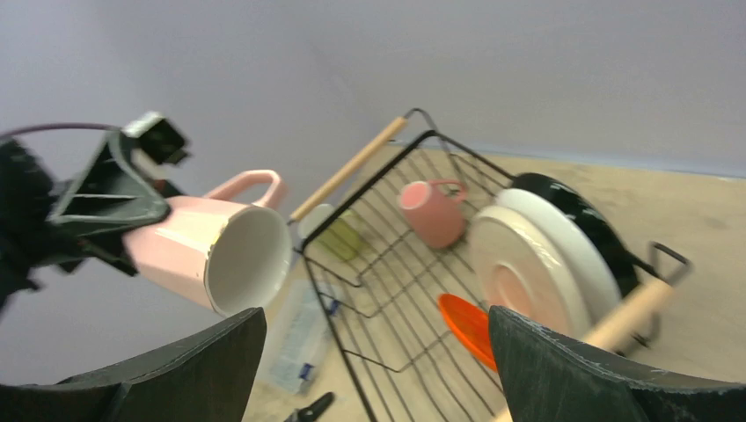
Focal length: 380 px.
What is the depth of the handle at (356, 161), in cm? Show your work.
Physical span ≈ 25.1 cm
Endpoints: (293, 220), (405, 118)
Apparent span = √((405 - 293)² + (220 - 118)²) = 151 px
Distance from the camera = focal length · physical span / apparent span = 380 · 25.1 / 151 = 63.2 cm
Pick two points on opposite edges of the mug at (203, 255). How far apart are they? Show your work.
Physical span ≈ 11.2 cm
Endpoints: (145, 276), (286, 227)
Apparent span = √((286 - 145)² + (276 - 227)²) = 149 px
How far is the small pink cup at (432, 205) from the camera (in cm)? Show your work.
Physical span ≈ 11.5 cm
Endpoints: (432, 180), (432, 247)
Apparent span = 247 - 180 = 67 px
Distance from the camera = focal length · physical span / apparent span = 380 · 11.5 / 67 = 65.2 cm
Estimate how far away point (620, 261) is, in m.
0.354
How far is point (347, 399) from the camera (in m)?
0.615
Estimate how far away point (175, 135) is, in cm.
39.5
